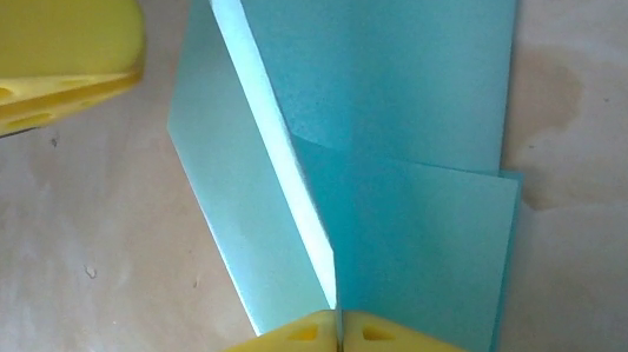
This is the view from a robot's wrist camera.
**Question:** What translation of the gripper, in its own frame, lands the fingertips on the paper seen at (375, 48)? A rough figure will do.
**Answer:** right: 0.01 meters, up: 0.05 meters, forward: 0.04 meters

